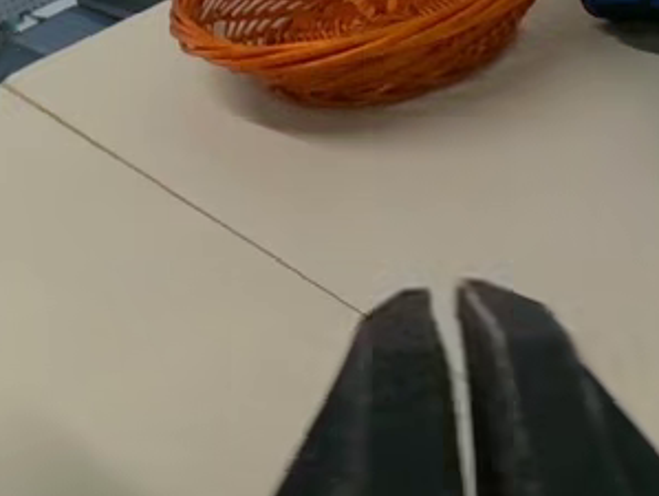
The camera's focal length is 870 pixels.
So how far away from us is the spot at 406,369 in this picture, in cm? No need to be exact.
8 centimeters
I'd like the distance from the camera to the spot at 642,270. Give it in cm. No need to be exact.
42 centimeters
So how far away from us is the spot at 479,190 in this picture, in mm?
499 millimeters
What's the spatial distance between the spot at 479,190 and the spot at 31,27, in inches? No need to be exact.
36 inches
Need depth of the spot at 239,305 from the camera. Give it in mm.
470 millimeters
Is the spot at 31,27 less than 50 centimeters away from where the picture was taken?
no
